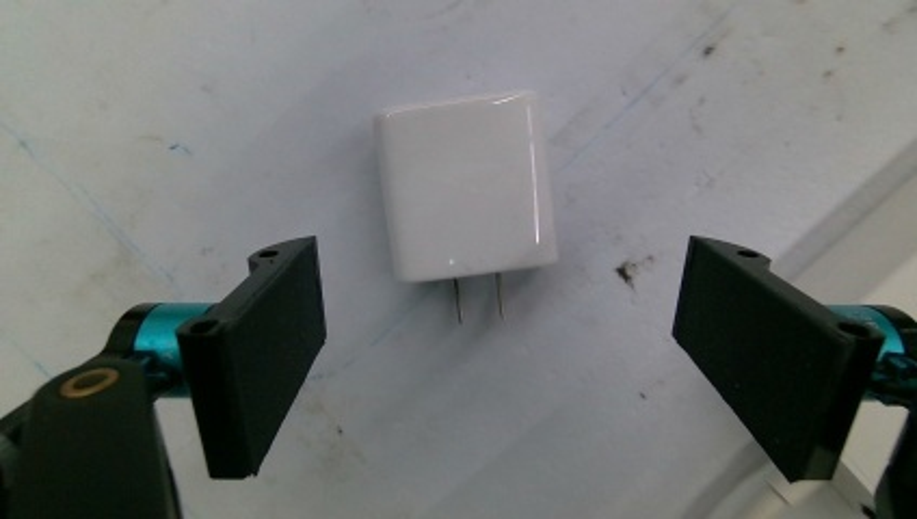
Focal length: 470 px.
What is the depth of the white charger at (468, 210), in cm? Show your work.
True size ≈ 4.7 cm
Edges: (453, 99), (477, 273)
Apparent size = √((477 - 453)² + (273 - 99)²) = 176 px
Distance from the camera = focal length × true size / apparent size = 470 × 4.7 / 176 = 12.6 cm
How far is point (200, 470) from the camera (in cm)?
16.0
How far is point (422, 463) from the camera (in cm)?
16.0
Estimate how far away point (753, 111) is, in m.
0.16
